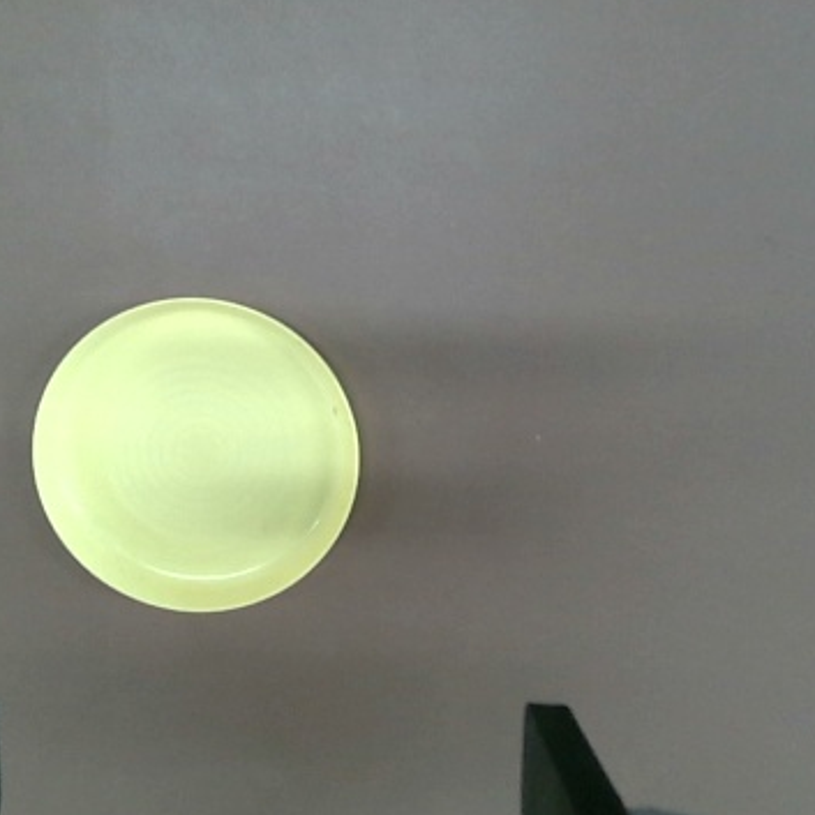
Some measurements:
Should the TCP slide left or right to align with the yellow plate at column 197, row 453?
left
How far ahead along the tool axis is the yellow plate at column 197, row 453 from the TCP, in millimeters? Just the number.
360
